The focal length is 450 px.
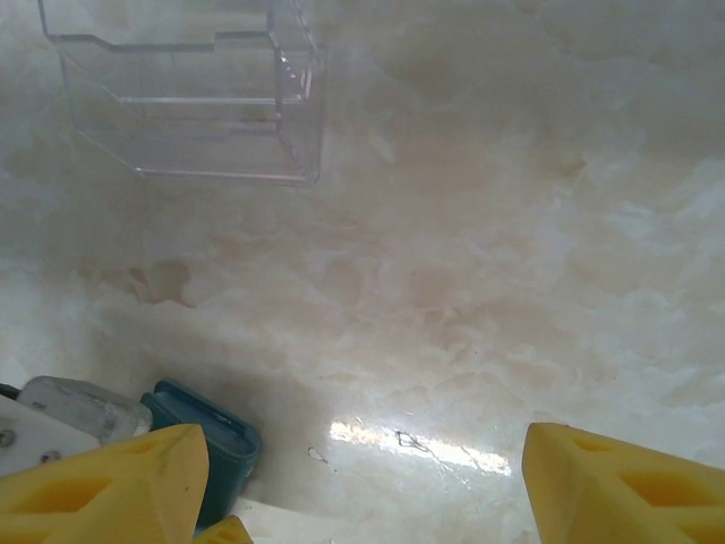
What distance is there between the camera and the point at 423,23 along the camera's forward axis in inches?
8.03

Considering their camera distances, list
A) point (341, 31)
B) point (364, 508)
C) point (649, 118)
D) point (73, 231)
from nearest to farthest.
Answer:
point (649, 118) → point (341, 31) → point (364, 508) → point (73, 231)

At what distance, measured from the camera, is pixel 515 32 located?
0.642ft

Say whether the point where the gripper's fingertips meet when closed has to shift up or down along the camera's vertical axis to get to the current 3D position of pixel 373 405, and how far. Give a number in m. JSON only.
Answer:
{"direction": "down", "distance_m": 0.032}

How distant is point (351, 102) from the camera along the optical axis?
0.708 ft

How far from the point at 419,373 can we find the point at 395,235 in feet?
0.232

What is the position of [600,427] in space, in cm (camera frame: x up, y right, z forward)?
(-7.1, 11.3, 20.9)

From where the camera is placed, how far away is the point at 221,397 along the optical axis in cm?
25.3

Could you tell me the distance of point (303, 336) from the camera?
0.237 m

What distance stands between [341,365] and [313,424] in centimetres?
3.8

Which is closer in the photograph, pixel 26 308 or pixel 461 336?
pixel 461 336

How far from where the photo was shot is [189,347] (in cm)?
25.3

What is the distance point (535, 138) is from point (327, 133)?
0.098 m

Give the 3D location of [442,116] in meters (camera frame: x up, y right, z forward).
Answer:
(0.075, 0.037, 0.207)

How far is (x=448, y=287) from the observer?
0.217 metres

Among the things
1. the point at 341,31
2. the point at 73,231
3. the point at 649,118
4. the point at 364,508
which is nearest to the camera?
the point at 649,118

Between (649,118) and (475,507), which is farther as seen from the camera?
(475,507)

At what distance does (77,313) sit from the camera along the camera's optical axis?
26.8cm

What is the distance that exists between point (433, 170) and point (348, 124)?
0.156 ft

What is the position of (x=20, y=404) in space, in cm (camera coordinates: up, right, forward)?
(-4.3, -11.7, 15.1)

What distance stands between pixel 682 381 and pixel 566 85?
0.466 ft

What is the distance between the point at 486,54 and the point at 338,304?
0.137m

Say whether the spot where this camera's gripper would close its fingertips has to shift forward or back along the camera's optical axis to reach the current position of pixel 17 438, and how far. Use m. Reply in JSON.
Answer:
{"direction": "forward", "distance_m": 0.054}

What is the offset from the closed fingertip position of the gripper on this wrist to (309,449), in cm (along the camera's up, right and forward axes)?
(-6.0, -3.0, 15.1)

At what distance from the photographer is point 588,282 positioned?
0.202 meters

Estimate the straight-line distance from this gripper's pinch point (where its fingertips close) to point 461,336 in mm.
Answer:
134

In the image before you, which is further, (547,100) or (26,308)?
(26,308)
